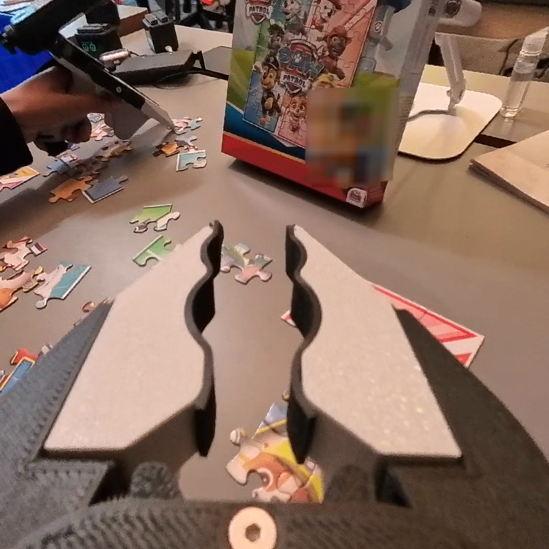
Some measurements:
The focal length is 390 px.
Determine whether the surface at (163, 251) or the surface at (356, 10) is closer to the camera. -> the surface at (356, 10)
which is nearer, the surface at (317, 395) or the surface at (487, 153) -> the surface at (317, 395)
Estimate how far from the lens the surface at (542, 441) is. (Unit: inches) -> around 8.7 inches
Tell me how far into the scene the surface at (239, 344) sits, measured from the camera. (Unit: inches) -> around 10.8 inches
What's the distance to the surface at (435, 107) from the camera position (inches)? -> around 18.5 inches
dist the surface at (356, 10) to the surface at (317, 395) (inches)? -> around 12.5 inches
